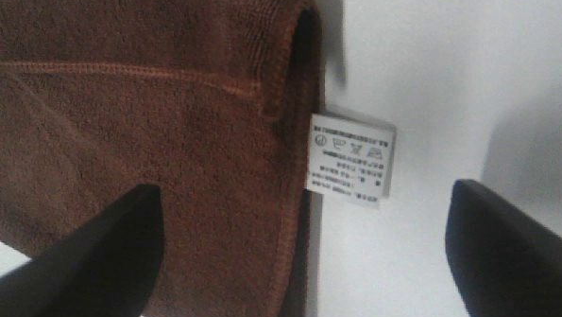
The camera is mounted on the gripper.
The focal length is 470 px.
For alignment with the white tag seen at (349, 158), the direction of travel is right.
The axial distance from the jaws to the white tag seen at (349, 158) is 20 millimeters.
